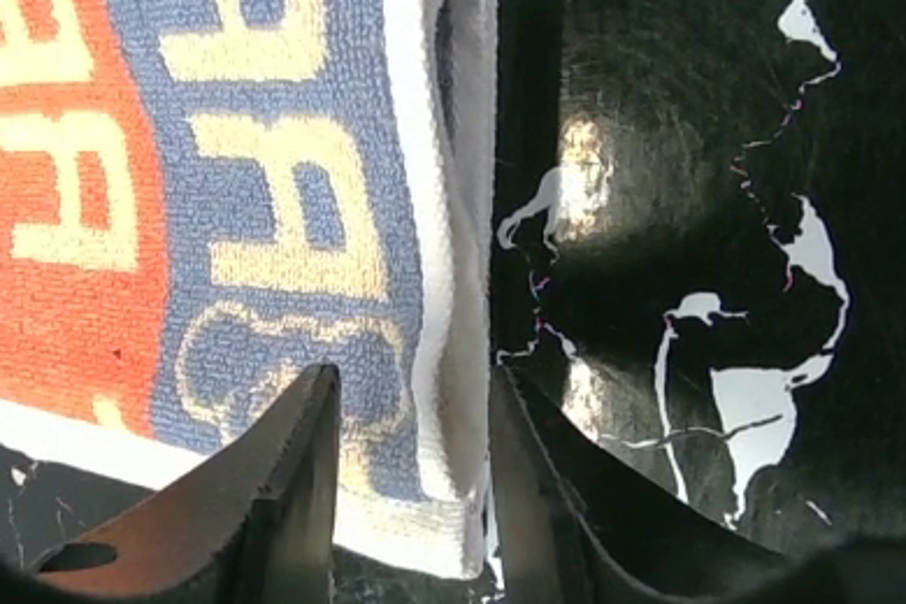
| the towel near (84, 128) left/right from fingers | left: 0.067 m |
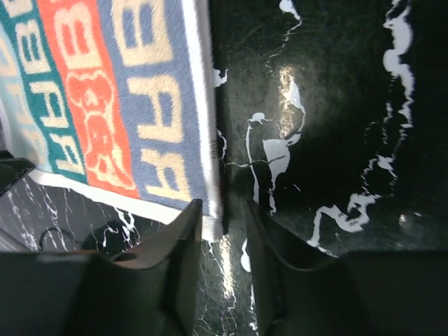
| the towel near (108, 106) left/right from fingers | left: 0.076 m |
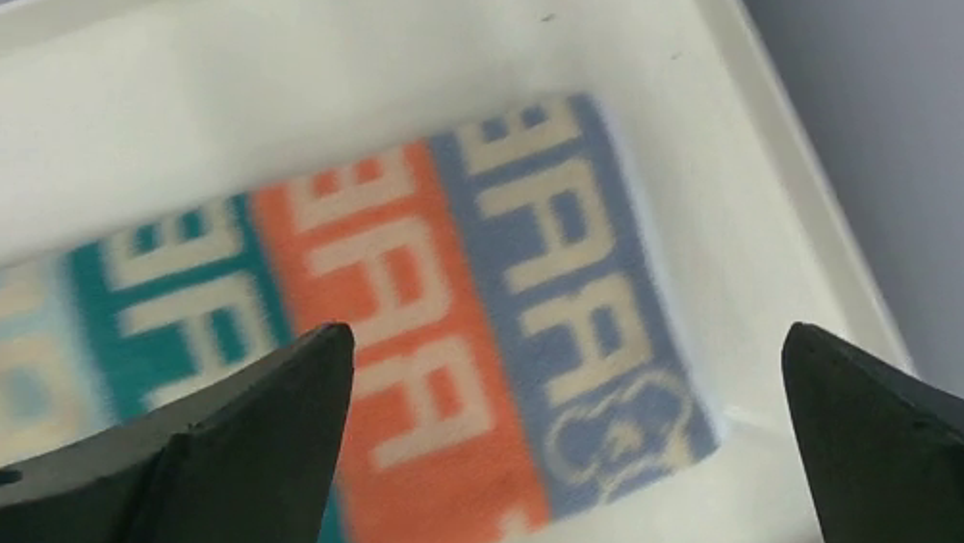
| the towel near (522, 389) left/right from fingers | left: 0.016 m |
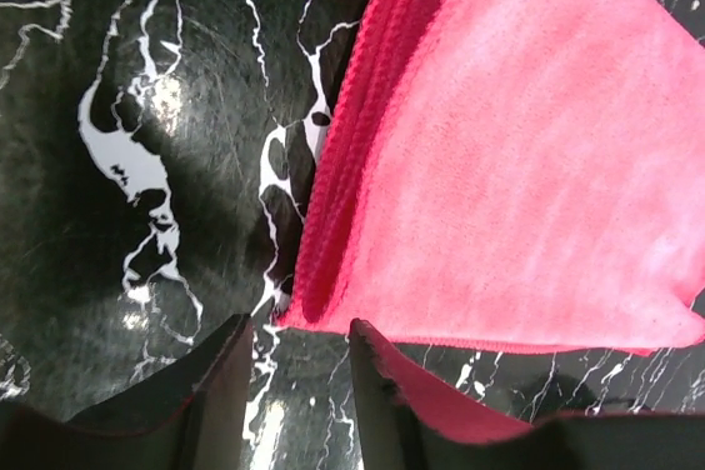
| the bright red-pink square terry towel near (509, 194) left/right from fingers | right: 0.083 m |
